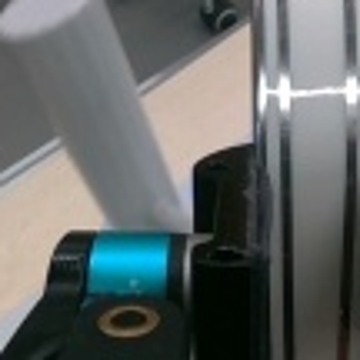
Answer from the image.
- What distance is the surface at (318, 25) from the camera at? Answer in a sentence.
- The camera sees the surface at (318, 25) at a depth of 9.2 centimeters.
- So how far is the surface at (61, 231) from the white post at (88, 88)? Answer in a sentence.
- The distance of the surface at (61, 231) from the white post at (88, 88) is about 30.8 centimeters.
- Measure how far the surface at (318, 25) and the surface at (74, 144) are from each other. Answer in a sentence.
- Going straight from the surface at (318, 25) to the surface at (74, 144) covers 7.6 centimeters.
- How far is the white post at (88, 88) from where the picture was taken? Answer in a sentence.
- Along the camera's viewing axis, the white post at (88, 88) is 14.0 centimeters out.
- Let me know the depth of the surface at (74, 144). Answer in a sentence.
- The distance between the lens and the surface at (74, 144) is 15.5 centimeters.
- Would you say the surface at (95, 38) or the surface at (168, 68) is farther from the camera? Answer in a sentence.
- Looking at the surface at (95, 38) and the surface at (168, 68), the one further back is the surface at (168, 68).
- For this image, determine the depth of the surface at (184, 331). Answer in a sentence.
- The scene depth at the surface at (184, 331) is 7.1 centimeters.
